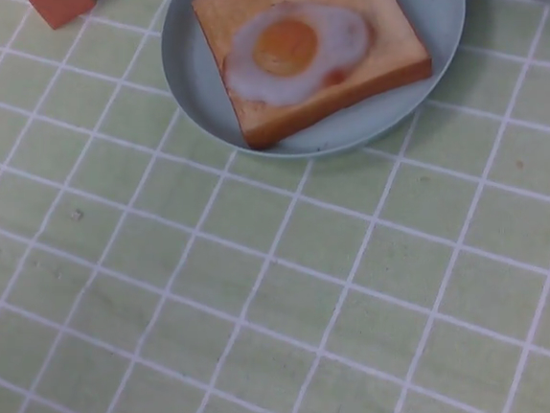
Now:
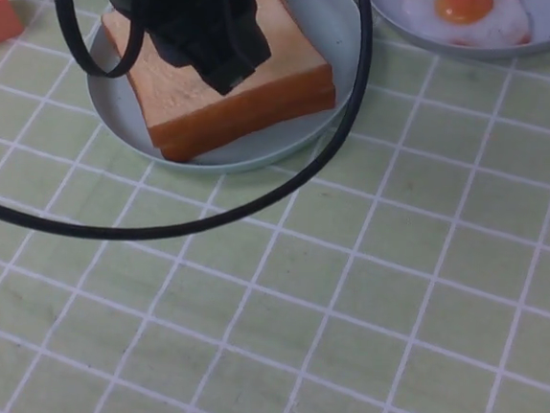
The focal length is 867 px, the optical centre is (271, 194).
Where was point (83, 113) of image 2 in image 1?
[161, 95]
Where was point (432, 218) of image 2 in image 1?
[547, 203]
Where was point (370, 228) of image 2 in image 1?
[476, 216]
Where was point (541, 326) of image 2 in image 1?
out of view
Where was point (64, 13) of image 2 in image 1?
moved
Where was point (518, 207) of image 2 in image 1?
out of view
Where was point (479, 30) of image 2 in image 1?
out of view
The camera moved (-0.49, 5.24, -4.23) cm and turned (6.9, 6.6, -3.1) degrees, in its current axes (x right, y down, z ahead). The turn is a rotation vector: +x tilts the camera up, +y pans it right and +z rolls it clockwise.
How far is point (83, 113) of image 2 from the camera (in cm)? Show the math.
Same point in image 1: (161, 95)
Lens distortion: small
With the camera's turn undone = (161, 95) rotated by (-6.9, -6.6, 3.1) degrees = (61, 190)
Parallax in y = 190 - 113 = 77 px
Pixels from centre = 190 - 194 = -4 px
Depth = (focal length * move down - pixels from centre * move ahead) / parallax = (867 * 5.24 - (-4) * (-4.23)) / 77 = (4543.08 - 16.92) / 77 = 4526.16 / 77 = 58.8 cm
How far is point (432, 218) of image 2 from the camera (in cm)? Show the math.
Same point in image 1: (547, 203)
Lens distortion: small
With the camera's turn undone = (547, 203) rotated by (-6.9, -6.6, 3.1) degrees = (439, 318)
Parallax in y = 318 - 218 = 100 px
Pixels from centre = 318 - 194 = 124 px
Depth = (focal length * move down - pixels from centre * move ahead) / parallax = (867 * 5.24 - 124 * (-4.23)) / 100 = (4543.08 - (-524.52)) / 100 = 5067.6 / 100 = 50.7 cm
